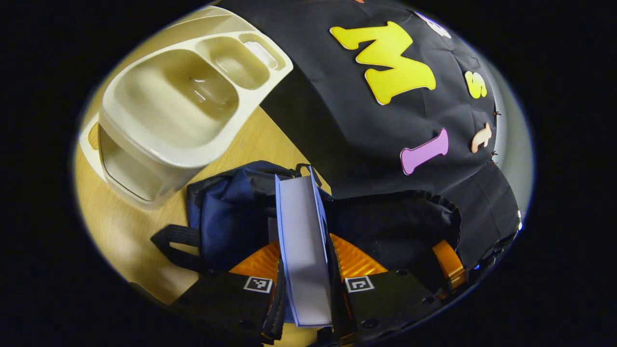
Input: If I'm looking through this camera, how far away is the book at (302, 217)?
Output: 120 mm
Input: Which is nearest the camera out of the surface at (199, 227) and the surface at (279, 141)?
Output: the surface at (199, 227)
Input: whether the surface at (327, 85) is farther from the viewer than the surface at (387, 148)
Output: no
Input: how far away is the surface at (190, 238) from the camera in this shot
Output: 126 mm
Input: hey which is further back, the surface at (252, 273) or the surface at (403, 98)
Output: the surface at (403, 98)
Input: Determine the distance from the book at (302, 217) to the surface at (199, 227).
Output: 133 mm
